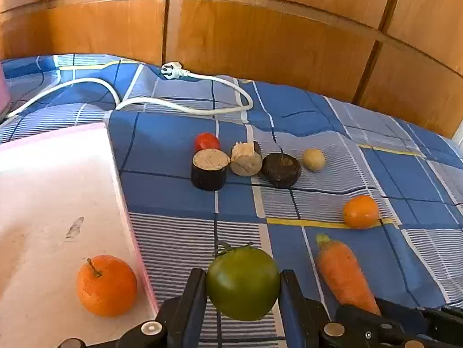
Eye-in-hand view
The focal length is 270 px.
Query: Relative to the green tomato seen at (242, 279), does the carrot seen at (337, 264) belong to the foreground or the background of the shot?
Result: the background
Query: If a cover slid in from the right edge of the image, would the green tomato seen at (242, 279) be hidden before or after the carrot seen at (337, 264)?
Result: after
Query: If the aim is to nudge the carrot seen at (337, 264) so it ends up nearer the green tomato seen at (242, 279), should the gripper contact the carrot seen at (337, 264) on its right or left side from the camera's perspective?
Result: right
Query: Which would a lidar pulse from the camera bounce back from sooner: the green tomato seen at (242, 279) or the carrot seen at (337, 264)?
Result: the green tomato
